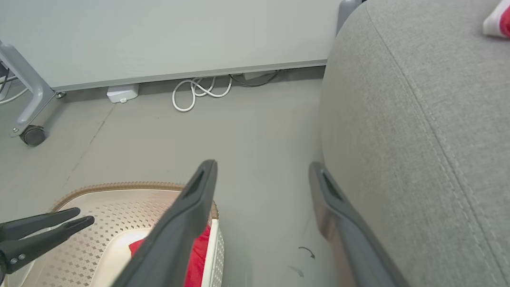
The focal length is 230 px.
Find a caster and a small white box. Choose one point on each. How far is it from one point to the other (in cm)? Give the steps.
Caster: at (34, 134), depth ≈ 68.5 cm
Small white box: at (122, 93), depth ≈ 77.6 cm
Offset in the image plane ≈ 27.1 cm
Depth offset = 77.6 − 68.5 = 9.1 cm
Distance = √(offset in the image plane² + depth offset²) = √(27.1² + 9.1²) = 28.6 cm
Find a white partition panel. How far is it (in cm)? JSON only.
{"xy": [152, 30], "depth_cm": 61.2}
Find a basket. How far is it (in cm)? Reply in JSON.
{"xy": [119, 188], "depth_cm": 38.2}
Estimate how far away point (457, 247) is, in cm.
12.9
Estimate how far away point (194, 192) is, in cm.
8.8
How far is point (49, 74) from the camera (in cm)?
70.9
